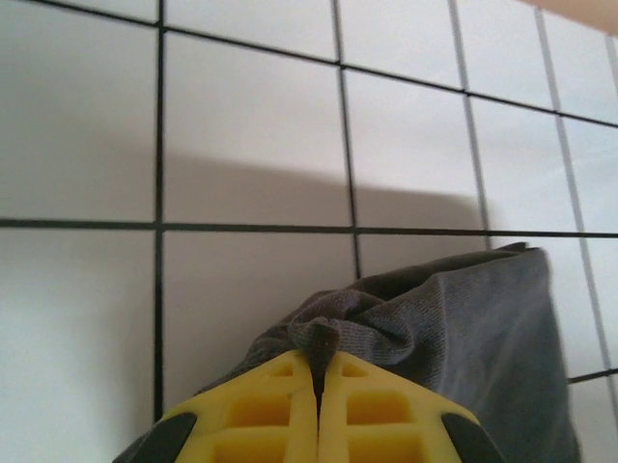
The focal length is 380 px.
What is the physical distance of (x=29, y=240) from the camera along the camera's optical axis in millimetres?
148

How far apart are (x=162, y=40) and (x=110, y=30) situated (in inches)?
0.89

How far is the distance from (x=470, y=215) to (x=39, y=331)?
0.771ft

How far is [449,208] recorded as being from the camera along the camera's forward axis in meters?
0.238

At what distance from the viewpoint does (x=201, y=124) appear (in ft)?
0.604

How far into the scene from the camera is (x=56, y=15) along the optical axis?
167mm

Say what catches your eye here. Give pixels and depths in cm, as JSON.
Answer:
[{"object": "grey t-shirt", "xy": [454, 318], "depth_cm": 16.9}]

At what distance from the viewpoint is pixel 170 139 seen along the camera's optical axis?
177 millimetres

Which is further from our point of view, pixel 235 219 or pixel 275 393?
pixel 235 219

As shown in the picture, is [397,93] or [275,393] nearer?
[275,393]

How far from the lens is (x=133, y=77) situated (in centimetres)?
17.5

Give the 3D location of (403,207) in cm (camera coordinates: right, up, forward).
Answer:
(5.6, 1.5, 22.4)

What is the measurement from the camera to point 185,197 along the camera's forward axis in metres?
0.175

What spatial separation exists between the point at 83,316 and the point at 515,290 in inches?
7.84

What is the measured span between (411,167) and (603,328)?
19.3cm

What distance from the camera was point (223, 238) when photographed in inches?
7.02

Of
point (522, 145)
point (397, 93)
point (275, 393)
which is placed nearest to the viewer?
point (275, 393)

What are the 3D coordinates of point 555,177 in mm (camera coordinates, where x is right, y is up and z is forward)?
(189, 42, 287)
